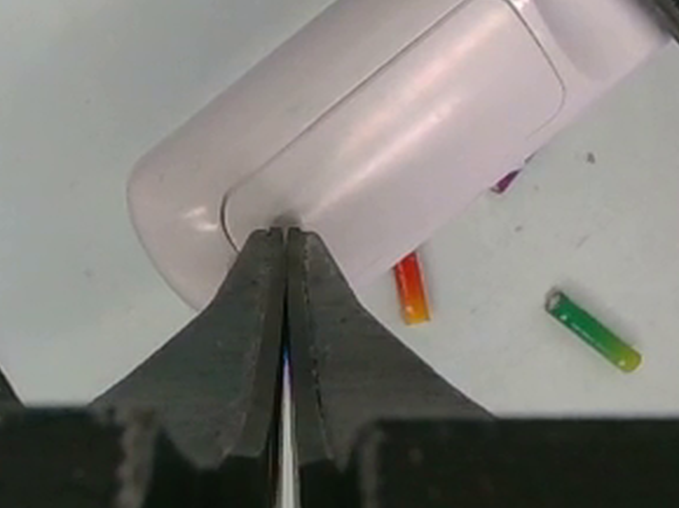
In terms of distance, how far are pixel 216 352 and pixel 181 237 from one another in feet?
0.190

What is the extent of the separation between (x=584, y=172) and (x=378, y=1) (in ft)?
0.879

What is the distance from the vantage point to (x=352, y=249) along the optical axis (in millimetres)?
153

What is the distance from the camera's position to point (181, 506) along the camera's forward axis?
0.044m

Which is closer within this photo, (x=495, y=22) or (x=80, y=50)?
(x=495, y=22)

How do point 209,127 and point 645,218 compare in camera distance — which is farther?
point 645,218

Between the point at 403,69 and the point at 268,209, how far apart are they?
0.102 feet

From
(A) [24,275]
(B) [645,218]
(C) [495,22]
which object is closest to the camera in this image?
(C) [495,22]

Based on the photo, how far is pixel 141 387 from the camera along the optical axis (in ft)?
0.282

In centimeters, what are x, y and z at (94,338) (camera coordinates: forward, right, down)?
(34.0, -9.0, 3.1)

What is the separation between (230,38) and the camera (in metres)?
0.362

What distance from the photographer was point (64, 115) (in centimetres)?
34.3

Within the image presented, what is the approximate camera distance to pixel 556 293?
1.273 feet

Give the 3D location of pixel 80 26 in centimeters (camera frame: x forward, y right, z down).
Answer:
(34.7, -10.1, -8.9)

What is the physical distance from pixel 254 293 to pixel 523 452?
79 mm

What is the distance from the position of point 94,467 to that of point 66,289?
0.318 meters

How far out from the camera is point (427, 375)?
0.297 ft

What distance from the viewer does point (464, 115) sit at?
0.149 meters

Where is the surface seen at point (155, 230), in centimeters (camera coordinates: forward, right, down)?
(15.1, -3.0, -0.4)

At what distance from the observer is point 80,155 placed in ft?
1.126

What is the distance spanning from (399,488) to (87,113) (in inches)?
13.06

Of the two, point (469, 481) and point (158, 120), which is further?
point (158, 120)

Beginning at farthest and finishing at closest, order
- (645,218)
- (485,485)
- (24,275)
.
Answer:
(645,218) > (24,275) > (485,485)
